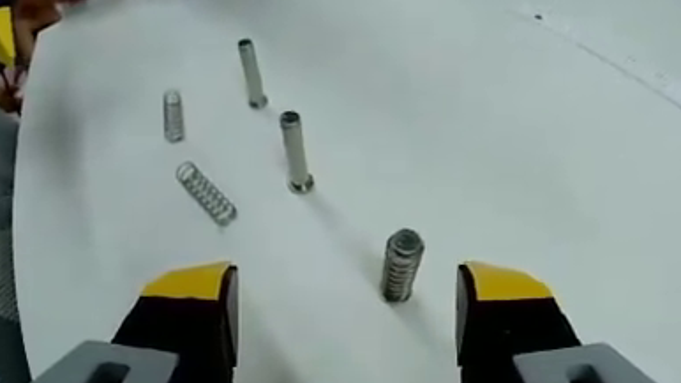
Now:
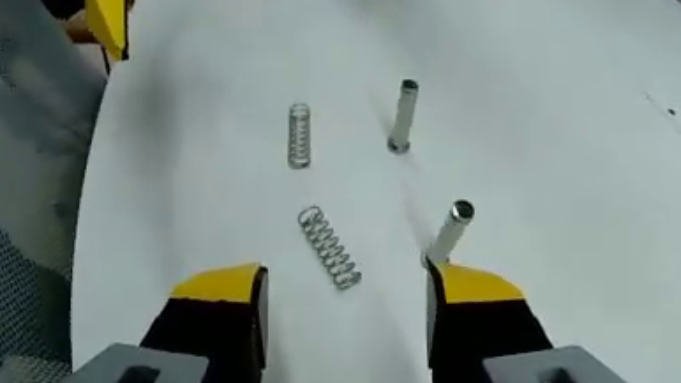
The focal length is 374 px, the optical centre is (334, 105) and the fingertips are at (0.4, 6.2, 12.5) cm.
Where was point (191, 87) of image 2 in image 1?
[92, 114]
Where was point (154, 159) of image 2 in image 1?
[64, 171]
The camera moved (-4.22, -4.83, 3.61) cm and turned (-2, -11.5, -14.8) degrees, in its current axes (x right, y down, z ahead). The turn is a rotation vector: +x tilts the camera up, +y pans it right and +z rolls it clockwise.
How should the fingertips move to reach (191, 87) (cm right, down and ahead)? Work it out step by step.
Same point in image 1: (92, 114)
Lens distortion: too large to triangulate
Depth by eye ≈ 31.4 cm
Right of the camera ≈ -12.7 cm
Down from the camera ≈ -1.6 cm
Offset = (right, down, depth) - fingertips = (-12.7, -1.6, 31.4) - (0.4, 6.2, 12.5) = (-13.1, -7.8, 18.9) cm
Between the fingers? no
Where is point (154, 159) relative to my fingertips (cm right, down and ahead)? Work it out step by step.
Same point in image 1: (64, 171)
Lens distortion: too large to triangulate
Depth by eye ≈ 25.0 cm
Right of the camera ≈ -13.2 cm
Down from the camera ≈ 4.0 cm
Offset = (right, down, depth) - fingertips = (-13.2, 4.0, 25.0) - (0.4, 6.2, 12.5) = (-13.6, -2.2, 12.5) cm
Between the fingers? no
